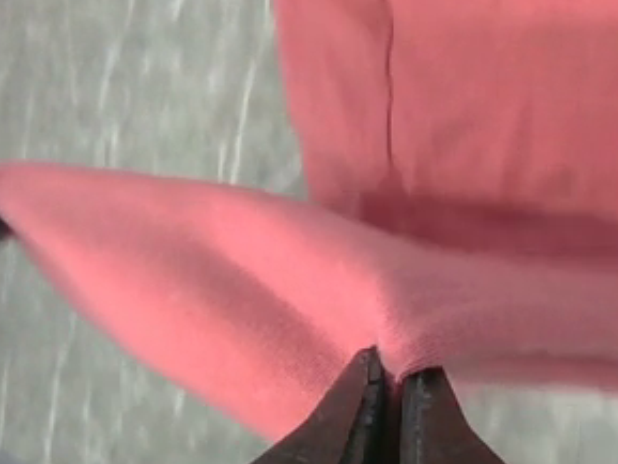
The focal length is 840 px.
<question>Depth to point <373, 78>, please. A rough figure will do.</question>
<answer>39 centimetres</answer>
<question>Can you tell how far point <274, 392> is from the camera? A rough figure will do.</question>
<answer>19 centimetres</answer>
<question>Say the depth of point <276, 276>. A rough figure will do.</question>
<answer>19 centimetres</answer>
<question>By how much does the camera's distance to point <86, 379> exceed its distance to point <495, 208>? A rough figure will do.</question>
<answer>30 centimetres</answer>
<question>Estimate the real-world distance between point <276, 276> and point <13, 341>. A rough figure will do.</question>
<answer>59 centimetres</answer>
